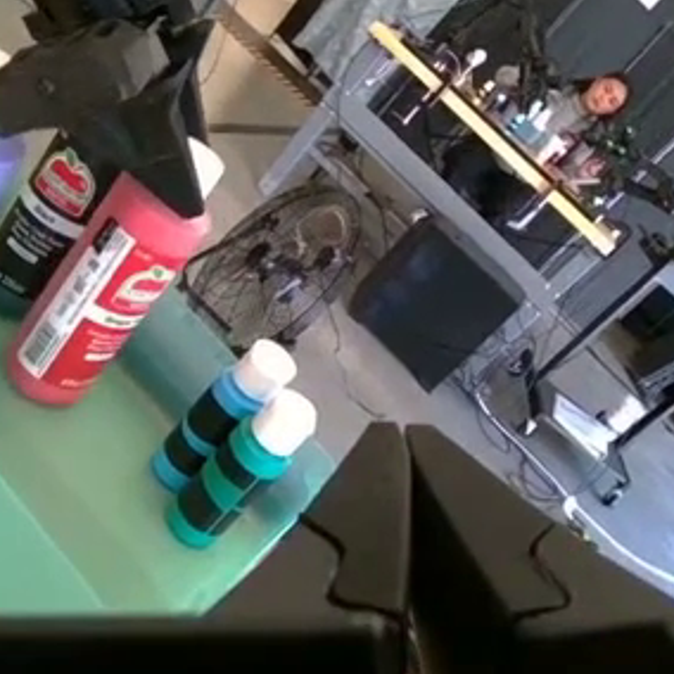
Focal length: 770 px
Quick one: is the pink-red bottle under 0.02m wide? No.
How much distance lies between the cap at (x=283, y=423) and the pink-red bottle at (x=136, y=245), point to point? About 0.111m.
